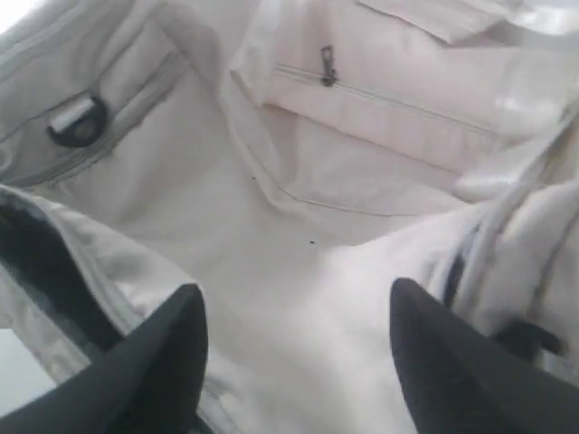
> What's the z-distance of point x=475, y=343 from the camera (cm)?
8.3 centimetres
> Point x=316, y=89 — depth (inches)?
14.6 inches
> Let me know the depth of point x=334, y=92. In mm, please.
361 millimetres
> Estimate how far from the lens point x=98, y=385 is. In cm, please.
7.4 centimetres
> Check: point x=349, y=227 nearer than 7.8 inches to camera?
no
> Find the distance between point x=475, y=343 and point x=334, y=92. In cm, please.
30.0 centimetres
